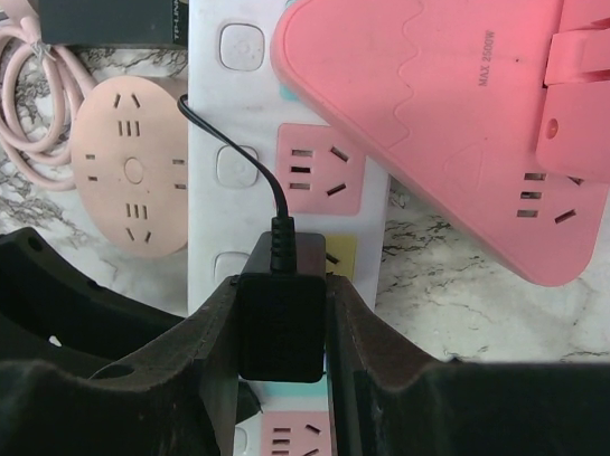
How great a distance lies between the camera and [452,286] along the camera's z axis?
0.20 m

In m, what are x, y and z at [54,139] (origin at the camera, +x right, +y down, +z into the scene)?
(-0.166, -0.059, 0.290)

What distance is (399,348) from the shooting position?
8.4 cm

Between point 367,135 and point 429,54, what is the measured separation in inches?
1.18

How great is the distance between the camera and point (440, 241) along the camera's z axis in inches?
7.97

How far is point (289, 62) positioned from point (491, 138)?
0.07 meters

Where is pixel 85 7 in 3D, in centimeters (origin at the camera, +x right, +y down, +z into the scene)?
(-11.8, -11.8, 23.4)

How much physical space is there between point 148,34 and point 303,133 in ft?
0.38

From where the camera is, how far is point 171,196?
23.1 centimetres

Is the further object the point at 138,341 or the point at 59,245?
the point at 59,245

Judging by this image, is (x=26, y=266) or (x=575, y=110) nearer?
(x=575, y=110)

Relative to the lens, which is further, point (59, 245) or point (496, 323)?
point (59, 245)

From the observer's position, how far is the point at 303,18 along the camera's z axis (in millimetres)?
126

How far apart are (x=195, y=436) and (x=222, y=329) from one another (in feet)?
0.10

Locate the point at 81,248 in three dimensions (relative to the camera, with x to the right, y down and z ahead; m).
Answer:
(-0.164, 0.015, 0.321)

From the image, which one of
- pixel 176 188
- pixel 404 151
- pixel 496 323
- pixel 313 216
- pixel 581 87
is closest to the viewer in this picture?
pixel 581 87

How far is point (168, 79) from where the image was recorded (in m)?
0.23

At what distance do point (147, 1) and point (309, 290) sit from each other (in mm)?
177

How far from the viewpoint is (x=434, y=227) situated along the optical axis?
20.2 centimetres

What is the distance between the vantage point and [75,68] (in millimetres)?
264

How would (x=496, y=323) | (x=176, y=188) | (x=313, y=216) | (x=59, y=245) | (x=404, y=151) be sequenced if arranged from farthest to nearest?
(x=59, y=245), (x=176, y=188), (x=496, y=323), (x=313, y=216), (x=404, y=151)

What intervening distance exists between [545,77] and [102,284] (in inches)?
11.90

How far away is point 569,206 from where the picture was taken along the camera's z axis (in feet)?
0.48
